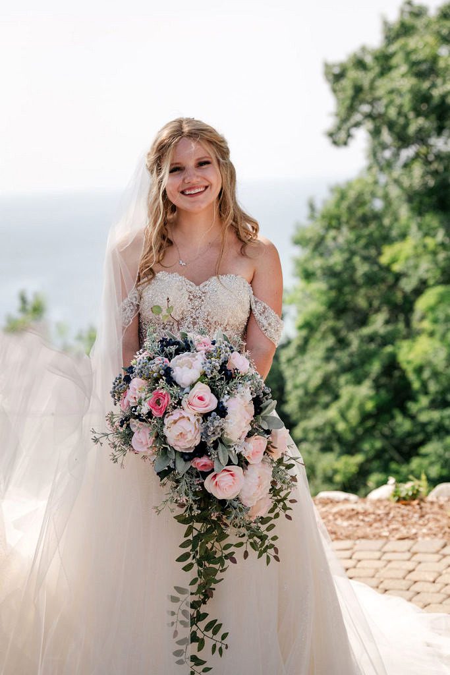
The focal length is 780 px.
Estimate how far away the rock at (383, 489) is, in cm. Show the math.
Edges: (367, 500), (395, 478)
Actual span ≈ 34.3 cm
Span in pixels = sqrt((395 - 367)^2 + (500 - 478)^2) = 36 px
Depth = focal length * actual span / span in pixels = 780 * 34.3 / 36 = 743.2 cm
